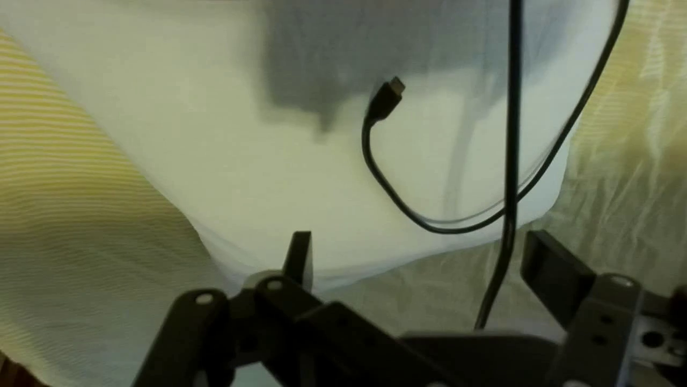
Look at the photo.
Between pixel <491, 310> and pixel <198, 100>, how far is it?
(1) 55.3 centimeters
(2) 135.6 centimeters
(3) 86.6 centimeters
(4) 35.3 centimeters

3

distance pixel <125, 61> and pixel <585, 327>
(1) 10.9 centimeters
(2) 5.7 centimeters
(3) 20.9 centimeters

3

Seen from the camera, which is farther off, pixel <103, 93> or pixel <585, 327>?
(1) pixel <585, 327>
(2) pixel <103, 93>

2

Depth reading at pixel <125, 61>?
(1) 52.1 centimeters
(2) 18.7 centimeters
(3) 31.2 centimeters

2

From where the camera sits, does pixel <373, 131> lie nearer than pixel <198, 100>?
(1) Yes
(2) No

2

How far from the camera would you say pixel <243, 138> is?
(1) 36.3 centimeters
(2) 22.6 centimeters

2

